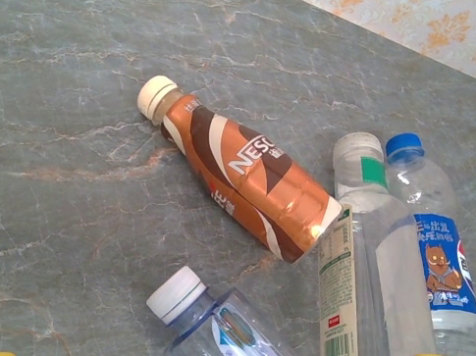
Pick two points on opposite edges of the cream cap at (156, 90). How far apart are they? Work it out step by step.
True size ≈ 3.1 cm
Opposite edges: (140, 111), (167, 77)
Size in the image = √((167 - 140)² + (111 - 77)²) = 43 px
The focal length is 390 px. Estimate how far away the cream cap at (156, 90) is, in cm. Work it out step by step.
Depth = focal length · true size / size in the image = 390 · 3.1 / 43 = 28.1 cm
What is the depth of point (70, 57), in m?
0.294
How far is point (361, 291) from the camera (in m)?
0.240
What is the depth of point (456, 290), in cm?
27.2
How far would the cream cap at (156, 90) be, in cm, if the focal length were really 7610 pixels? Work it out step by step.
Depth = focal length · true size / size in the image = 7610 · 3.1 / 43 = 548.6 cm
